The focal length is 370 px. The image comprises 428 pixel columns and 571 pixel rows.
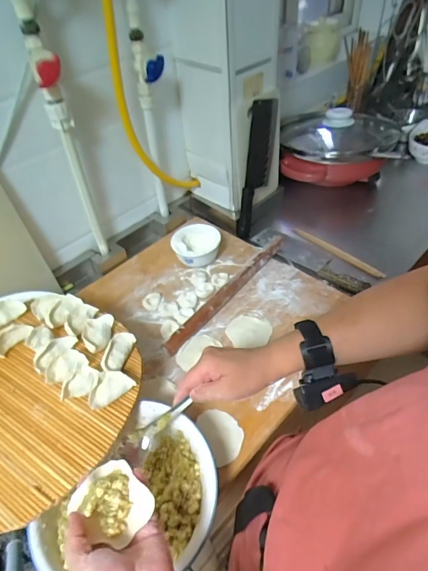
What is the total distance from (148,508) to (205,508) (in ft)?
0.357

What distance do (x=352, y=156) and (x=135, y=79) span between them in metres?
0.522

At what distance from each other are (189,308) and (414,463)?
0.535 metres

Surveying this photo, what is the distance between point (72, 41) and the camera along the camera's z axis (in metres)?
0.602

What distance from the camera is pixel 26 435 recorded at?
0.481 meters

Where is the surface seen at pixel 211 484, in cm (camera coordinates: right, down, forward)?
(-0.4, 24.7, 46.4)

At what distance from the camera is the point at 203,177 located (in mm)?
927

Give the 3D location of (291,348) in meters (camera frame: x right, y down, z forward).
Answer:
(0.087, 0.072, 0.423)

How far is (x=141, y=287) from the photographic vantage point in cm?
79.8

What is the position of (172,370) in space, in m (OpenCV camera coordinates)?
(-0.071, 0.146, 0.641)

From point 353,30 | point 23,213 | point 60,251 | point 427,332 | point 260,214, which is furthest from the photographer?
point 353,30

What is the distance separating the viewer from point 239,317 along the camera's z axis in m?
0.712

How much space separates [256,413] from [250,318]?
0.183 metres

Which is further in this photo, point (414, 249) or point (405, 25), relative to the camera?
point (405, 25)

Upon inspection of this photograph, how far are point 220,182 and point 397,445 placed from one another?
738 millimetres

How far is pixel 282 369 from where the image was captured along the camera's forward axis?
419 mm

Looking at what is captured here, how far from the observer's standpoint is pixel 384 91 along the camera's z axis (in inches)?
46.73

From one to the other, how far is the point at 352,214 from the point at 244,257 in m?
0.357

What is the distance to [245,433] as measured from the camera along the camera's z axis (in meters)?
0.579

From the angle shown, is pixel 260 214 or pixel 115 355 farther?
pixel 260 214

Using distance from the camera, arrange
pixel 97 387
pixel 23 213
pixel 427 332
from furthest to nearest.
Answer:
pixel 23 213, pixel 97 387, pixel 427 332

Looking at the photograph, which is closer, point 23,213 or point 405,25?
point 23,213

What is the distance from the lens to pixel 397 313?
398mm
